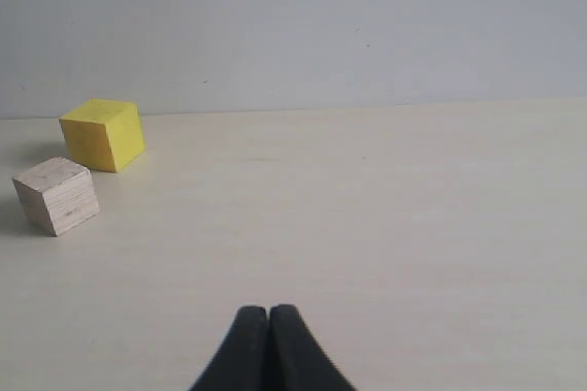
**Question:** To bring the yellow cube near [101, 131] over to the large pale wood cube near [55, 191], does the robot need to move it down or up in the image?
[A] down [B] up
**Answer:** A

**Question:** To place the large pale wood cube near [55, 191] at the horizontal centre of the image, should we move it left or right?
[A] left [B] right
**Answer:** B

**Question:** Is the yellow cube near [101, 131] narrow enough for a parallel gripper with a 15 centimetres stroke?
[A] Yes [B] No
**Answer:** A

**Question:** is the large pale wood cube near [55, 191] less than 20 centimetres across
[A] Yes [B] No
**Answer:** A

